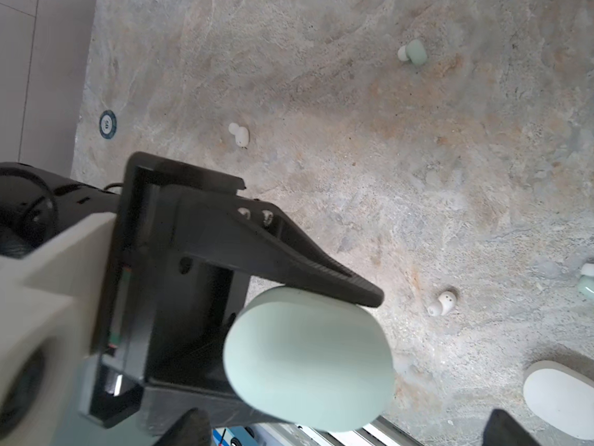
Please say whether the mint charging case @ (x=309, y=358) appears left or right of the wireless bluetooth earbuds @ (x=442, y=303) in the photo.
left
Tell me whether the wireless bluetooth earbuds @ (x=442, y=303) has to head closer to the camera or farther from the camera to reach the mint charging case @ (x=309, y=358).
closer
